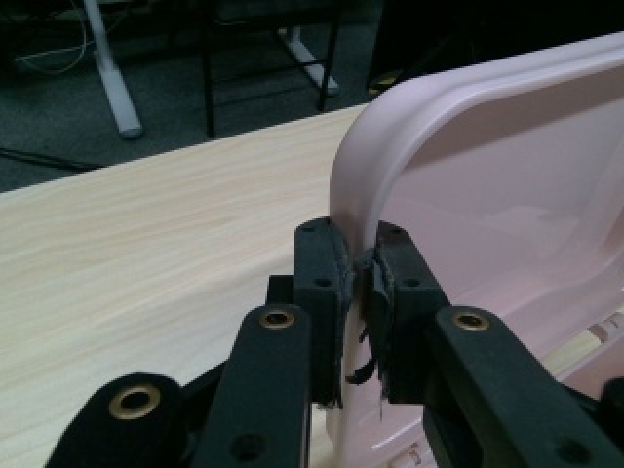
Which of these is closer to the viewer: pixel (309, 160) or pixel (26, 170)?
pixel (309, 160)

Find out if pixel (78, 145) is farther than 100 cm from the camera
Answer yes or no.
yes

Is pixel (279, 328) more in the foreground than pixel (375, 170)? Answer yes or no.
yes

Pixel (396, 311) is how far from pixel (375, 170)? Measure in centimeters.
3.2 cm

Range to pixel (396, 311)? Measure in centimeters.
7.9 cm

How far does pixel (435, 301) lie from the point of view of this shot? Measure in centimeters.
7.9 cm

